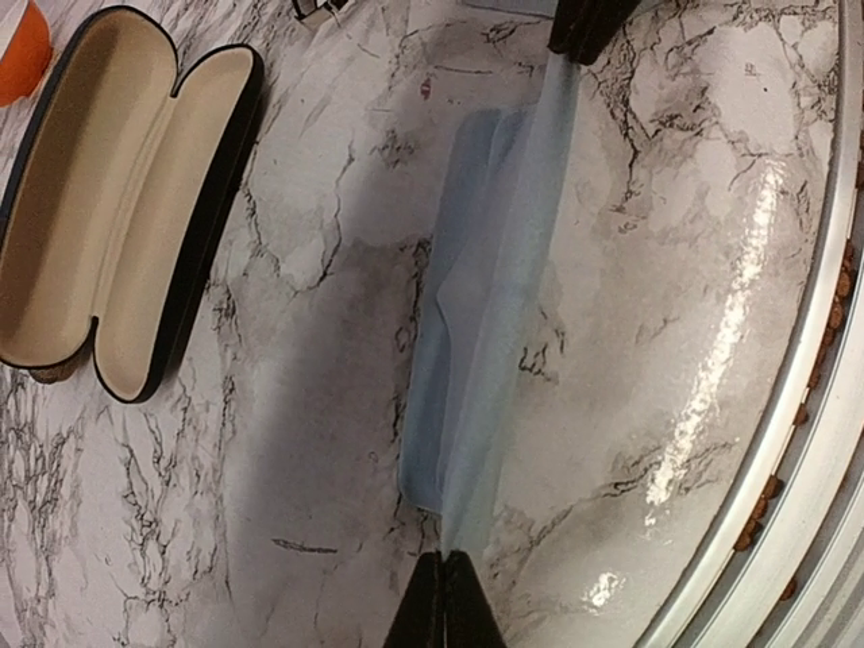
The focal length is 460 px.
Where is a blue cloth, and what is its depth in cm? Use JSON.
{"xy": [493, 312], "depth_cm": 13.4}
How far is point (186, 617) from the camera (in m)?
0.172
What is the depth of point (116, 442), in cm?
18.9
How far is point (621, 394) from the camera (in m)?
0.127
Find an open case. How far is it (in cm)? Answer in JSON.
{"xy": [122, 201], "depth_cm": 16.9}
